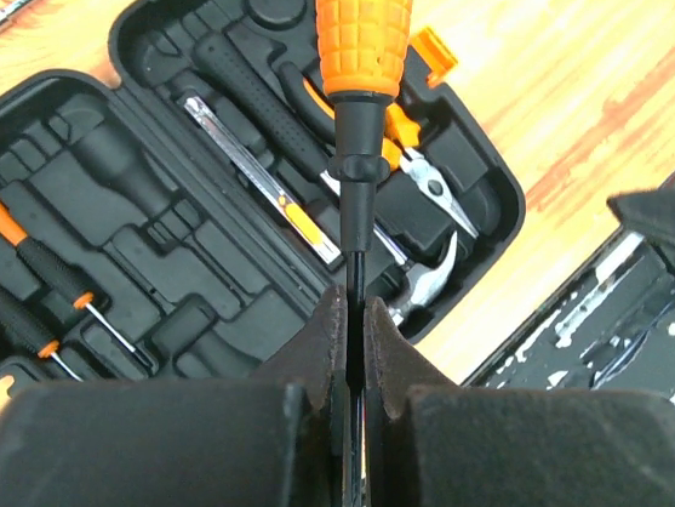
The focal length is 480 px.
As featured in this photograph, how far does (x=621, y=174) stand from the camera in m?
0.35

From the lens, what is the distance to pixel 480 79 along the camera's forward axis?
334 mm

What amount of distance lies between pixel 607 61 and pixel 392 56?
1.058ft

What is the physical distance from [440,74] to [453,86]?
1.6 centimetres

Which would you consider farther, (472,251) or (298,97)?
(472,251)

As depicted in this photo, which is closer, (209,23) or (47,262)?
(47,262)

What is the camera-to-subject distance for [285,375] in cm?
8.4

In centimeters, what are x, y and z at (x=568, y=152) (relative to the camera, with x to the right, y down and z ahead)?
(17.4, -7.6, 34.5)

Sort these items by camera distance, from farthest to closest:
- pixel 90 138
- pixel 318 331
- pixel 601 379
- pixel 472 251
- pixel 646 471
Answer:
pixel 601 379
pixel 472 251
pixel 90 138
pixel 318 331
pixel 646 471

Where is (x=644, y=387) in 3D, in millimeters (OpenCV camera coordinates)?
(233, 102, 347)

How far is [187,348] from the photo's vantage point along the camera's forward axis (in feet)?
0.92

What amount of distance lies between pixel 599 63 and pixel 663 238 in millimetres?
285

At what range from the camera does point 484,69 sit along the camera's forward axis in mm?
335

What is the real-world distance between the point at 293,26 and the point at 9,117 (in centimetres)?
16.9

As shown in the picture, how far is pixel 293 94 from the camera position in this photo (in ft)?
0.93

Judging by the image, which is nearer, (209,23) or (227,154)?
(227,154)

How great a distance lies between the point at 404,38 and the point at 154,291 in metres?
0.21

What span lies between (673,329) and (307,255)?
11.55 inches

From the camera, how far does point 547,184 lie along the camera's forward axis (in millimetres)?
341

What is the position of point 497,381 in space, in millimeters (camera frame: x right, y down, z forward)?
(113, 90, 330)

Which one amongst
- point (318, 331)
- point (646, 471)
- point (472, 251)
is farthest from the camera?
point (472, 251)

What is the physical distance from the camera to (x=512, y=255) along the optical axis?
1.098 feet

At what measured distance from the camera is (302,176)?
11.84 inches
